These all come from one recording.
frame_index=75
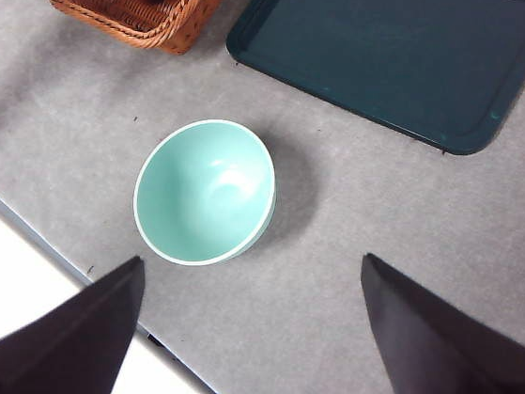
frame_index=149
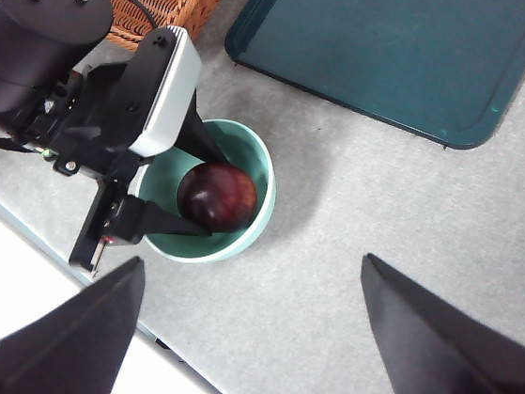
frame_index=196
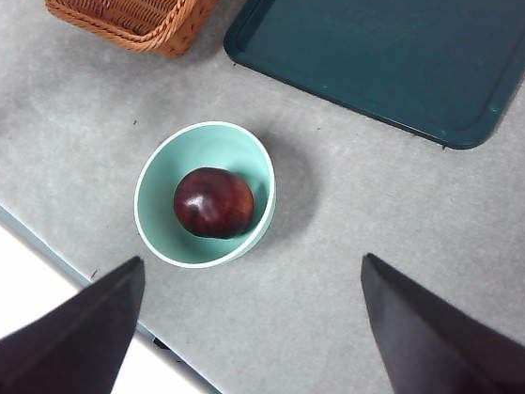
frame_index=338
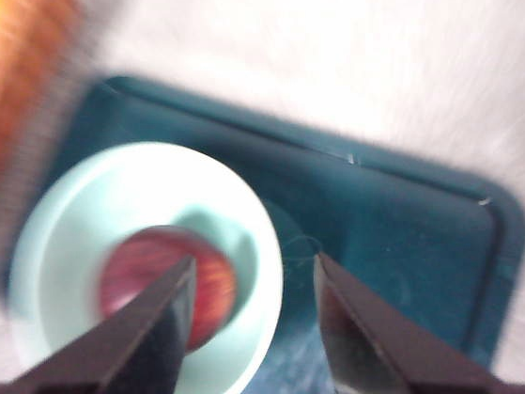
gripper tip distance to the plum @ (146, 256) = 82 mm.
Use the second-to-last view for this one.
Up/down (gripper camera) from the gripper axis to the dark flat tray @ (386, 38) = Up.
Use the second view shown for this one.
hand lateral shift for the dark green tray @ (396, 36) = Right: 129 mm.
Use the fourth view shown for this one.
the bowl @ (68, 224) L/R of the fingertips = Left.
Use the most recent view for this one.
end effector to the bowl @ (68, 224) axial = 84 mm.
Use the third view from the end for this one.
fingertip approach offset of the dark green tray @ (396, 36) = 296 mm.
